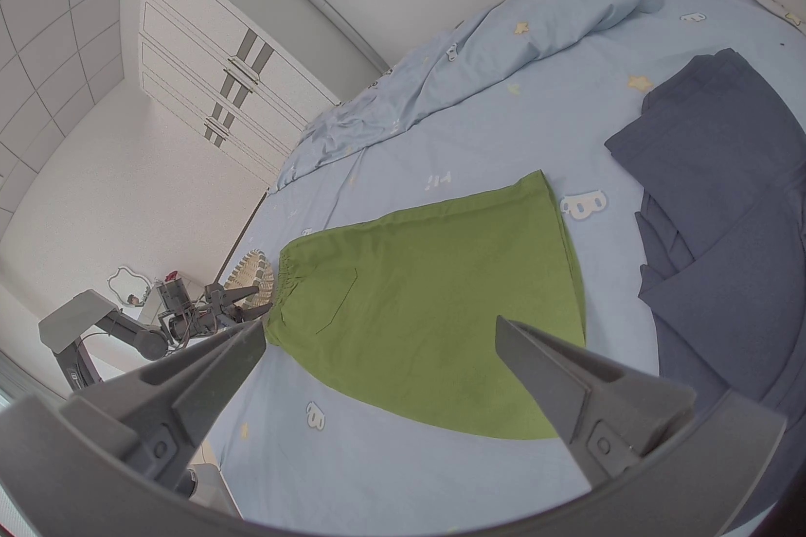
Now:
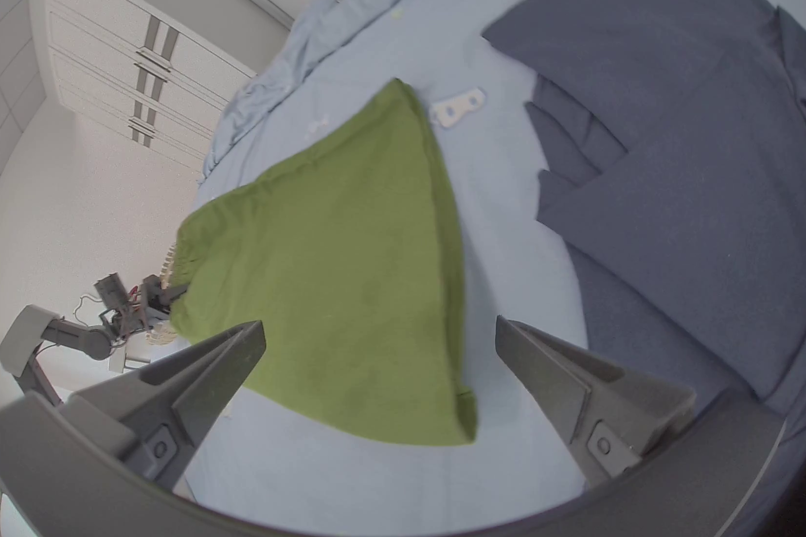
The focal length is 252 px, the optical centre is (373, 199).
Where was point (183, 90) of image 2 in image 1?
[266, 103]
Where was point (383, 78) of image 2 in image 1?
[512, 155]
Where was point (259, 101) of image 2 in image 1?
[357, 135]
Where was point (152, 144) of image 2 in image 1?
[223, 145]
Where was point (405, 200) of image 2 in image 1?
[548, 271]
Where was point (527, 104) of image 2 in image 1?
[637, 214]
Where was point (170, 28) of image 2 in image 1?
[266, 45]
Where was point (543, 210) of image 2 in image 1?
[642, 292]
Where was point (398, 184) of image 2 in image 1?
[540, 257]
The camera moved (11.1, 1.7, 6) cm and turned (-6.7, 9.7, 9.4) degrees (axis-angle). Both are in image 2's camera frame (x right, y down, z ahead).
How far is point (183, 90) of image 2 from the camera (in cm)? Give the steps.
Match in image 1: (266, 103)
Lens distortion: too large to triangulate
Estimated depth ≈ 125.2 cm
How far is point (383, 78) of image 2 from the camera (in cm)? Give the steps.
Match in image 1: (512, 155)
Lens distortion: too large to triangulate
Estimated depth ≈ 28.3 cm
